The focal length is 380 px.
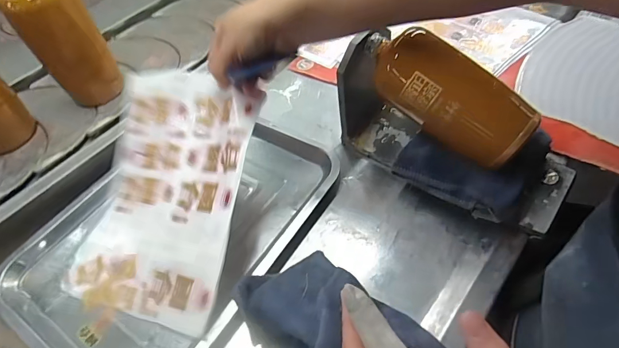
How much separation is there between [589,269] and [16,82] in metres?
0.764

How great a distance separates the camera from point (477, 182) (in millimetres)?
383

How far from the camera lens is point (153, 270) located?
40.9 centimetres

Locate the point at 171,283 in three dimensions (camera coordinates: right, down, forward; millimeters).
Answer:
(-140, 111, 391)

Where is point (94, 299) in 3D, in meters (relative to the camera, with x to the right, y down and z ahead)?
(-0.227, 0.133, 0.407)

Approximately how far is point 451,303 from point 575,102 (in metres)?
0.415

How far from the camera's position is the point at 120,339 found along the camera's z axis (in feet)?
1.249

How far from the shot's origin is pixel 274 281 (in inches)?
14.48

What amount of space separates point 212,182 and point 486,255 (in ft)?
0.965

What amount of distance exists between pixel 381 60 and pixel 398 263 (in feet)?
0.707

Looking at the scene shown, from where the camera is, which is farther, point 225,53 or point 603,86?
point 603,86

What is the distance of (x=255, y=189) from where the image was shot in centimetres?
47.7

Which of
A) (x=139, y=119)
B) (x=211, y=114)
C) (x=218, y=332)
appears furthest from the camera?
(x=139, y=119)

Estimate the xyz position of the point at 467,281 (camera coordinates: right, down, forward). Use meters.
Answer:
(0.157, 0.107, 0.378)

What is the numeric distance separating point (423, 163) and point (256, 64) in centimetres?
20.6

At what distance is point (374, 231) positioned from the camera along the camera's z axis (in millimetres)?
422

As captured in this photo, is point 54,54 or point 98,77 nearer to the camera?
point 54,54

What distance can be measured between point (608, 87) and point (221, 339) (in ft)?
2.061

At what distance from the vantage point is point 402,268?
0.394m

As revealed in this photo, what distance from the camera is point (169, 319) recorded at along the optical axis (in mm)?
373

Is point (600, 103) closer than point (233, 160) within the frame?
No

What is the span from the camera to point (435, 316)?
357 millimetres

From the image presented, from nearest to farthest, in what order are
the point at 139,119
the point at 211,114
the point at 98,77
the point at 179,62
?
the point at 211,114
the point at 139,119
the point at 98,77
the point at 179,62
